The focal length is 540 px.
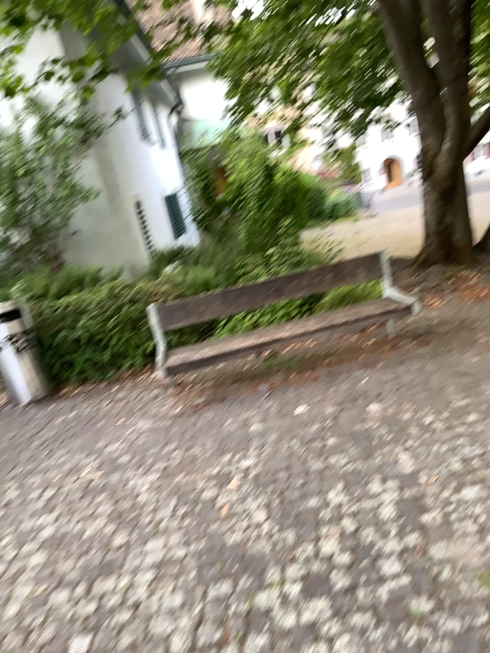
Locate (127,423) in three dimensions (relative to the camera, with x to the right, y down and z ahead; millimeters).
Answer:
(-871, 728, 4004)

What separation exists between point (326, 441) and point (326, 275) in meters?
1.87

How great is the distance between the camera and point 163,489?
294 cm

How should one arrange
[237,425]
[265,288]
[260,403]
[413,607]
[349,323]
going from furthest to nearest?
[265,288]
[349,323]
[260,403]
[237,425]
[413,607]

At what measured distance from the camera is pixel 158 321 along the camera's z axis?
14.2ft

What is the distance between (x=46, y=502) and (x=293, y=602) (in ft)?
5.54

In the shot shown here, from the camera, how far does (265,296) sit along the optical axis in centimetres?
445

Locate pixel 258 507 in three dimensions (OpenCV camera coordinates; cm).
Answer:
(6, 87, 259)

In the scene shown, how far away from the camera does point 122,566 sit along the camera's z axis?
237 centimetres

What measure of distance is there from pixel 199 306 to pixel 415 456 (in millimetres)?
2236

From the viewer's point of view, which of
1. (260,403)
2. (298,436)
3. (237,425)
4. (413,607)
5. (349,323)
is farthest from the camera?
(349,323)

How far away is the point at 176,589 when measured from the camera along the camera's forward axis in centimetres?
216

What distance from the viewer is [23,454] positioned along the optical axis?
3.79 m

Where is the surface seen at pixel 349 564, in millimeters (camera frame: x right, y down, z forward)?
(401, 926, 2105)

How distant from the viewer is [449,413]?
3117 mm

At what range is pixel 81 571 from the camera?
239 centimetres

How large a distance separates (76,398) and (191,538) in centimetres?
274

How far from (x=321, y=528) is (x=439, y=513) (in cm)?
50

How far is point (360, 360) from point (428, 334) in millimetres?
678

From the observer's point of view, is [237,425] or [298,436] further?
[237,425]

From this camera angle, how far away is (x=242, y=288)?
4484 mm

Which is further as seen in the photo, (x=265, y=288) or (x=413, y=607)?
(x=265, y=288)

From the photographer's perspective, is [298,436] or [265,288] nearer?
[298,436]
